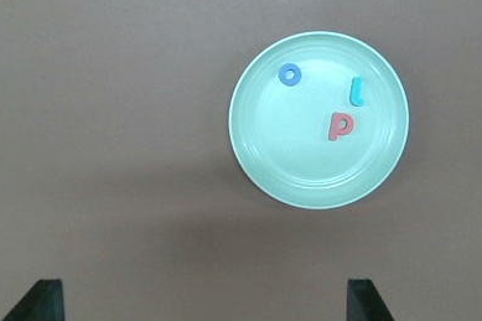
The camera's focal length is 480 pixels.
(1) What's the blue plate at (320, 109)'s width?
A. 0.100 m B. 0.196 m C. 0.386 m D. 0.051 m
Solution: B
